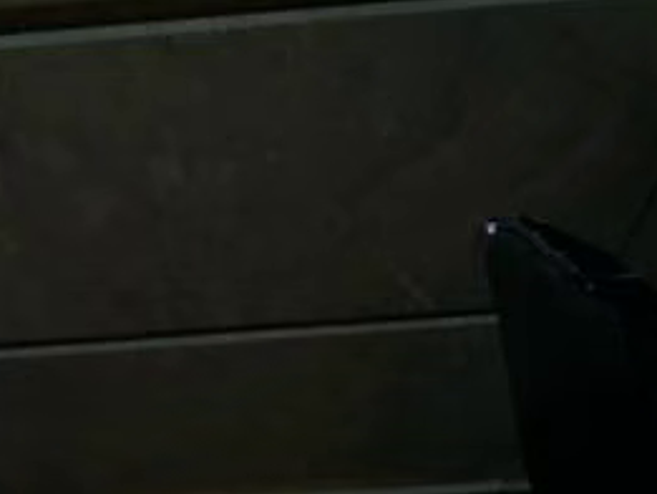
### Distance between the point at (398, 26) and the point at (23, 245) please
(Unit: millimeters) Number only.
203

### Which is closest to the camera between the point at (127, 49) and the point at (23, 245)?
point at (127, 49)

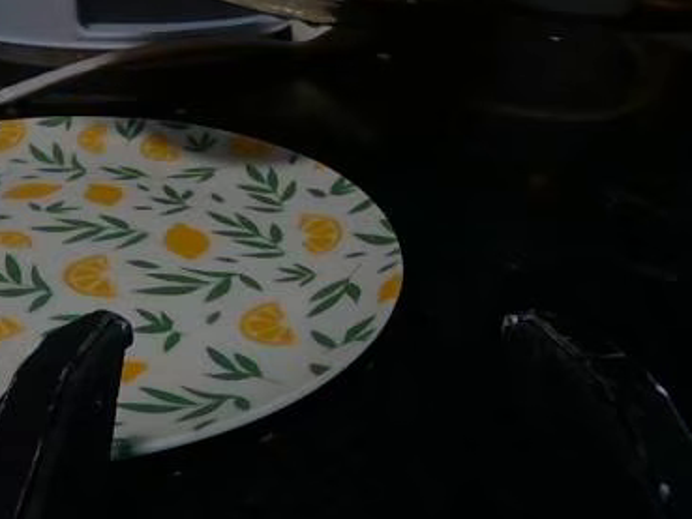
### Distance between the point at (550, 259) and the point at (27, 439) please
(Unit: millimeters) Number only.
232

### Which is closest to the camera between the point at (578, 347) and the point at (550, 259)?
point at (578, 347)

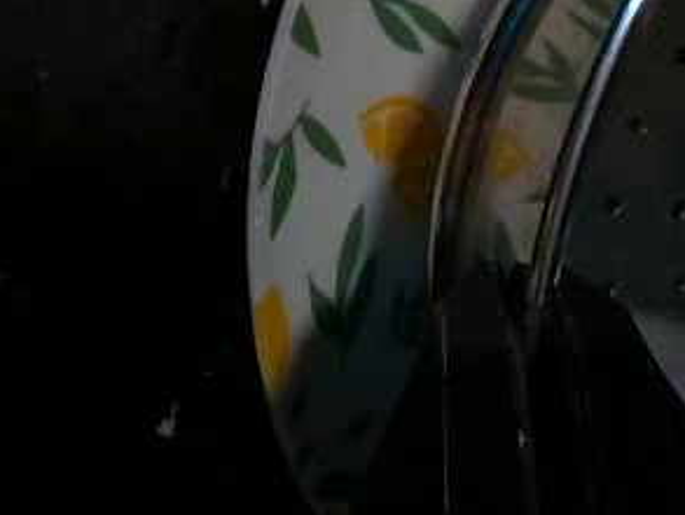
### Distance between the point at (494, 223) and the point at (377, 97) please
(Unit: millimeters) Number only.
28

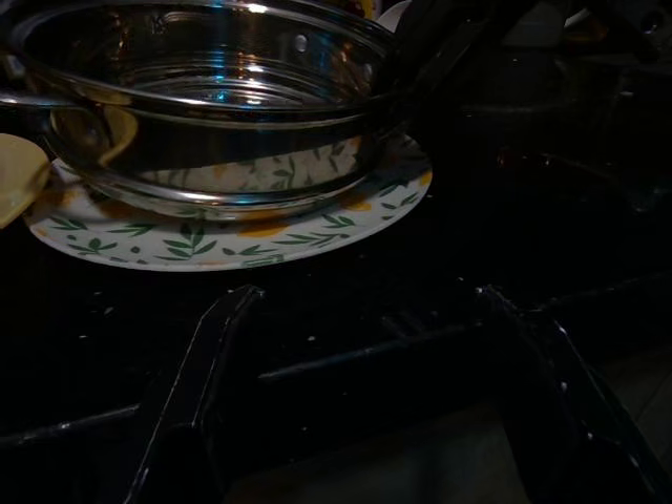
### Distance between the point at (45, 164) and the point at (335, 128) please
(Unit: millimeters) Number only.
128

